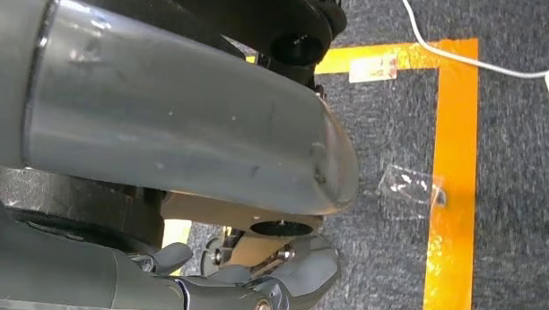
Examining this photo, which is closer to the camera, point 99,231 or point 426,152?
point 99,231

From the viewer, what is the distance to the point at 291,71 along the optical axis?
398mm

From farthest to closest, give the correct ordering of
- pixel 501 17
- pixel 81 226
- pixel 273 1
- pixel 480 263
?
pixel 501 17, pixel 480 263, pixel 273 1, pixel 81 226

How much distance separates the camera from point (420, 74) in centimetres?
76.4

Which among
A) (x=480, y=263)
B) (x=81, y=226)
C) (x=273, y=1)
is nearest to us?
(x=81, y=226)

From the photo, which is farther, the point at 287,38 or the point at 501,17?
the point at 501,17

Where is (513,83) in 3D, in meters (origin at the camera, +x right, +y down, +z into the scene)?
(0.402, -0.120, 0.707)

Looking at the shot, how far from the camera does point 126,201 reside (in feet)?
0.527

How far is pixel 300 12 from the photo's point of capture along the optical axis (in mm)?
330

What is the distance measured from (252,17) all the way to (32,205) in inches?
9.73

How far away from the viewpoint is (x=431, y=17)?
0.814m

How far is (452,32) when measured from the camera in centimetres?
78.6

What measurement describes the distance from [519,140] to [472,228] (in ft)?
0.546

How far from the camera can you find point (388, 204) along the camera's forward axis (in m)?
0.674

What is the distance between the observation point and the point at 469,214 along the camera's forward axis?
2.079 ft

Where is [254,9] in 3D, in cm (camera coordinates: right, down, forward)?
(-1.8, -11.9, 32.2)

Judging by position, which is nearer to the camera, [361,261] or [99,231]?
[99,231]

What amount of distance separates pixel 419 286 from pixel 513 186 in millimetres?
213

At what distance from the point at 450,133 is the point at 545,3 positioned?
0.992 ft

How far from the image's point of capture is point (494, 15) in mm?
775

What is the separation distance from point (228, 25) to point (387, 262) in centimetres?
46.7

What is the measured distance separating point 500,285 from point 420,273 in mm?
104

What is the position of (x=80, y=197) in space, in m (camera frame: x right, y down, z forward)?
(-0.077, 0.017, 0.145)
